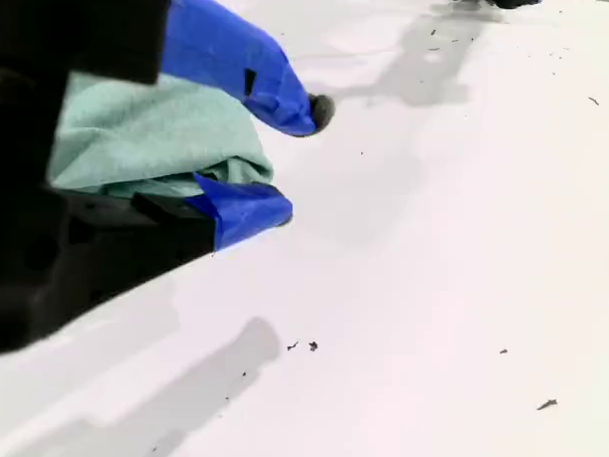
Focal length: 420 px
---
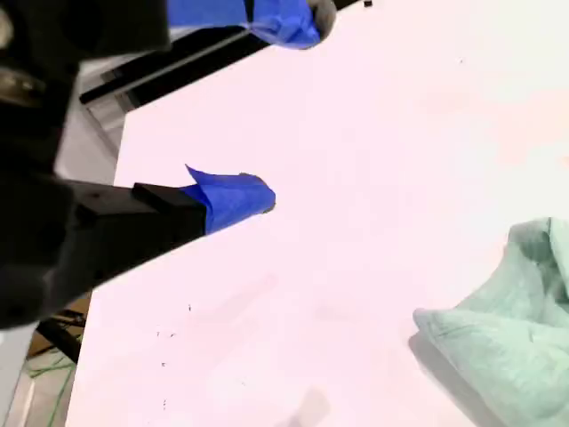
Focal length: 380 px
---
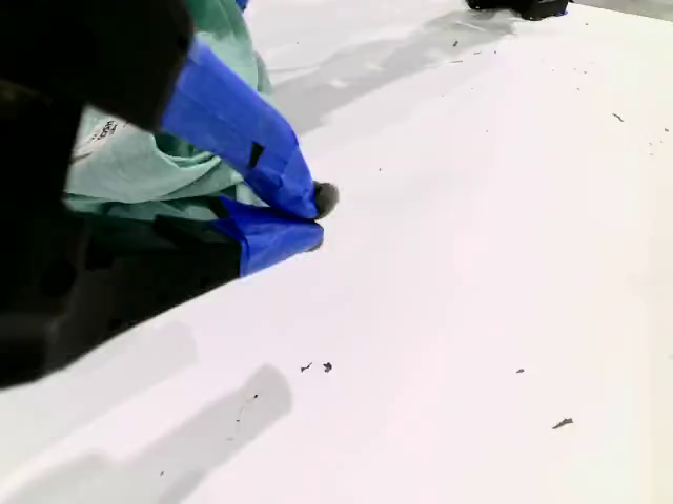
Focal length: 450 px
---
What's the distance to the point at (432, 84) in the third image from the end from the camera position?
Somewhere near 28.1 centimetres.
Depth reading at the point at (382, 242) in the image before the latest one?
It's 23.4 centimetres away.
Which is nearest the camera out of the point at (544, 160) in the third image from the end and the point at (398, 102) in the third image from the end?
The point at (544, 160) in the third image from the end is in front.
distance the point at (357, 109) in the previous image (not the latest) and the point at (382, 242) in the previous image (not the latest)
Looks like 19.5 centimetres.
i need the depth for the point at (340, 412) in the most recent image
13.3 centimetres.
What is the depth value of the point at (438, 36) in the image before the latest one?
The camera is 43.3 centimetres from the point at (438, 36) in the image before the latest one.
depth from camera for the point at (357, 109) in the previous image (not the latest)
Depth: 37.9 centimetres.
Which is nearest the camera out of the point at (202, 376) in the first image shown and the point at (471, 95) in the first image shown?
It looks like the point at (202, 376) in the first image shown is nearer.
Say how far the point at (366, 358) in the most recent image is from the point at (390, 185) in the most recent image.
Close to 10.2 centimetres.
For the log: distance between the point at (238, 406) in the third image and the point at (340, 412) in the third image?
Around 3.0 centimetres, point to point.
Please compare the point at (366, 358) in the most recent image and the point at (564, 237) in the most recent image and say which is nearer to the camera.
Looks like the point at (366, 358) in the most recent image.
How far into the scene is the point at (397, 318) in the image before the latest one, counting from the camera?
Roughly 19.2 centimetres from the viewpoint.
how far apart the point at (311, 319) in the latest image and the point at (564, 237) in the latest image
My estimate is 11.7 centimetres.
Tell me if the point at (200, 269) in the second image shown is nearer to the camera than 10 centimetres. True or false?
false
